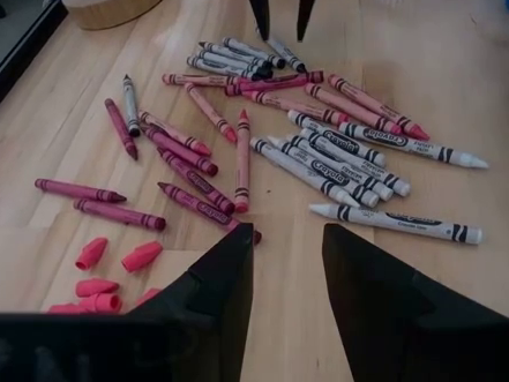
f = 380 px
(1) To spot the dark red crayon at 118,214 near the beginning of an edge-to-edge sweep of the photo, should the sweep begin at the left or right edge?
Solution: Left.
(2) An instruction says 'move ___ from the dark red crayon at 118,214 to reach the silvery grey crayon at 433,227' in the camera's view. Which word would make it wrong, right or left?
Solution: Left.
